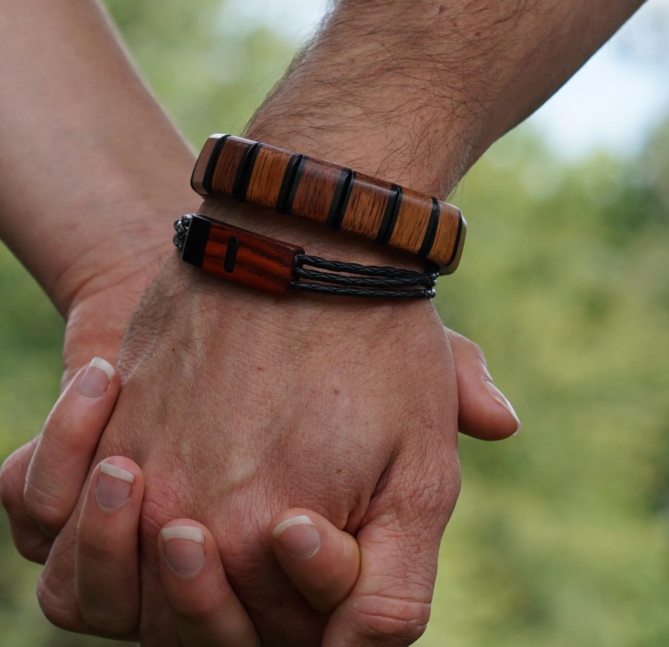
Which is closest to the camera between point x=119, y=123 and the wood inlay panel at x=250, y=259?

wood inlay panel at x=250, y=259

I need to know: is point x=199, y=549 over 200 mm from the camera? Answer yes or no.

yes

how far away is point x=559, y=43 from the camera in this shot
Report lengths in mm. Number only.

276

